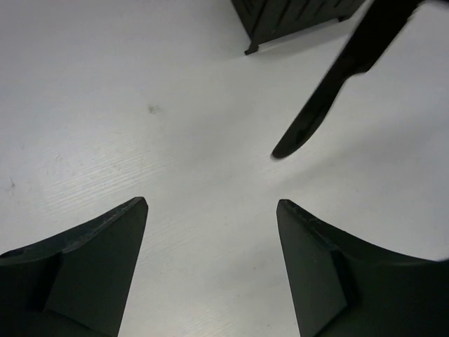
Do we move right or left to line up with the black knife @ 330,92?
right
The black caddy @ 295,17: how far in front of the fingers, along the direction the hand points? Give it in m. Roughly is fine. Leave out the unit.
0.30
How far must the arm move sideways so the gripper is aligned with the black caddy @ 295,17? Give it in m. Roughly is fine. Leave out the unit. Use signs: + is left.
-0.10
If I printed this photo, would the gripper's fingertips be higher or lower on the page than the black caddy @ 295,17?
lower
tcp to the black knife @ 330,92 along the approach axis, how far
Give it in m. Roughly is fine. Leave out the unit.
0.06
